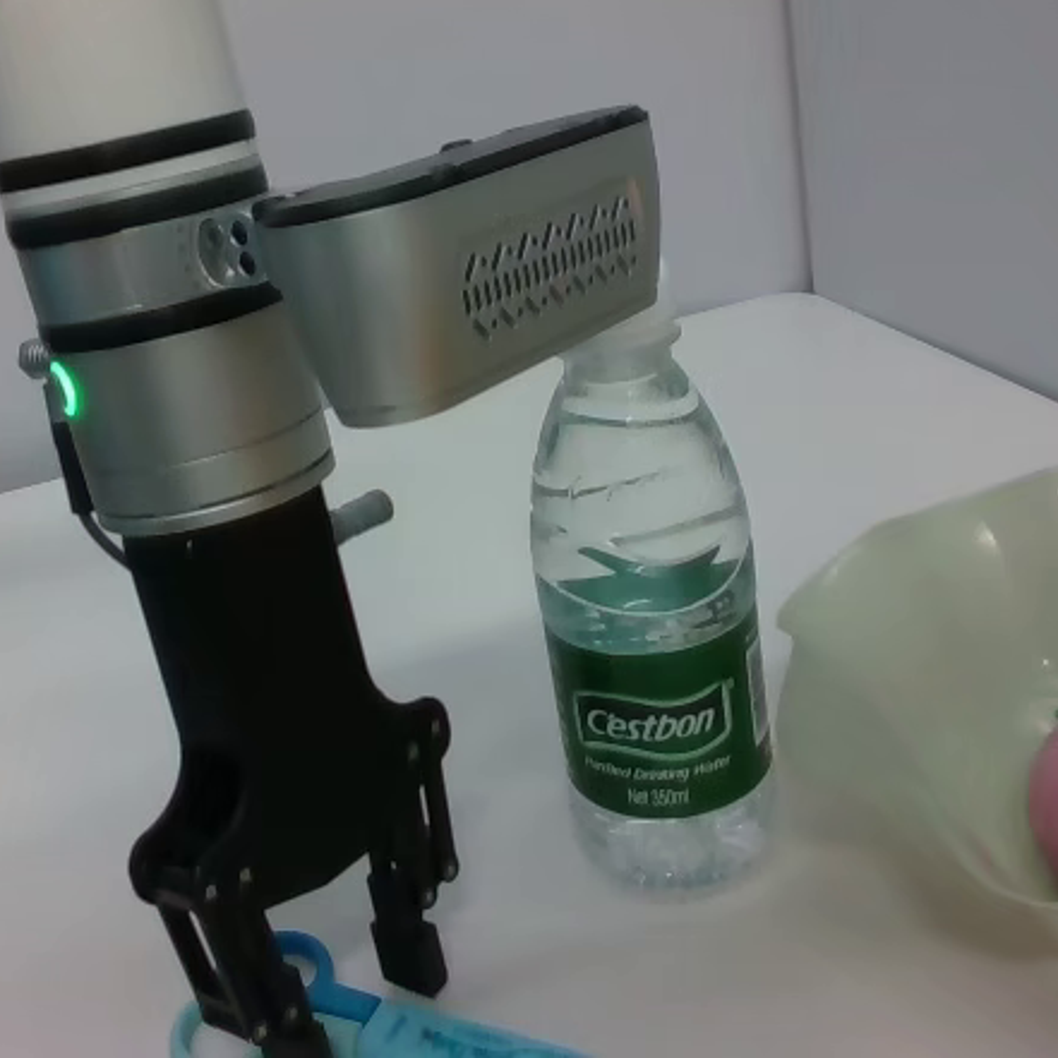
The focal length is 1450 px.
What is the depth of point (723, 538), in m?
0.377
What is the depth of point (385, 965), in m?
0.392
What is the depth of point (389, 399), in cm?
28.0
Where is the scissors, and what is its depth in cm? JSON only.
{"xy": [353, 1011], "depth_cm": 38.3}
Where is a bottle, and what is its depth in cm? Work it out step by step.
Position in the image: (641, 524)
Edges: (541, 599), (755, 568)
Size in pixels = √((755 - 541)² + (599 - 568)²) = 216 px
Real size ≈ 5.7 cm
Distance from the camera = focal length · real size / size in pixels = 1450 · 5.7 / 216 = 38.3 cm
